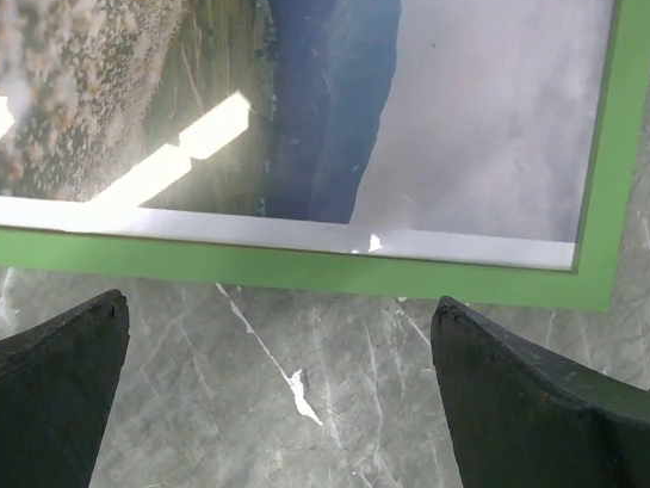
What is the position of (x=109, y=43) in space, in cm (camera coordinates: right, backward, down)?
(-12.3, -28.6, -11.4)

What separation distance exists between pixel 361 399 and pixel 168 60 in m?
0.225

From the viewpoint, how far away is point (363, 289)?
30.5 cm

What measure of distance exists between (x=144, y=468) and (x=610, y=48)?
365 millimetres

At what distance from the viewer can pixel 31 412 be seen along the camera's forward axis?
93mm

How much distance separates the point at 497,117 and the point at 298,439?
22.3 centimetres

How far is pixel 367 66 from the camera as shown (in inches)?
11.81

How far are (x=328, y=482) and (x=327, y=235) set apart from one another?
0.147 metres

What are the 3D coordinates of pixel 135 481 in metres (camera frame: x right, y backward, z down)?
(-0.113, -0.299, 0.141)

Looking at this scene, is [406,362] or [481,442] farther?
[406,362]

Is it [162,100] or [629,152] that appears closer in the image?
[162,100]

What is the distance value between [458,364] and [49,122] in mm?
265

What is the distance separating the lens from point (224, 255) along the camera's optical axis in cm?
29.7

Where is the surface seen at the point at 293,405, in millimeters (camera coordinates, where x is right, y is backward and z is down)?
(-19, -304, 95)

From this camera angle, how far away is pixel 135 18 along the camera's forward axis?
0.287 meters

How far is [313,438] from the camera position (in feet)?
1.001

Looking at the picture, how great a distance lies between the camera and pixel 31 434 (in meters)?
0.093

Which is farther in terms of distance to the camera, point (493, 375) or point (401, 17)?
point (401, 17)

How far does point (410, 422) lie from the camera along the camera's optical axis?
0.309 metres

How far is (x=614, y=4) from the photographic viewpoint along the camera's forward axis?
30.1 centimetres

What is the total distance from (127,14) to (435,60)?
179mm
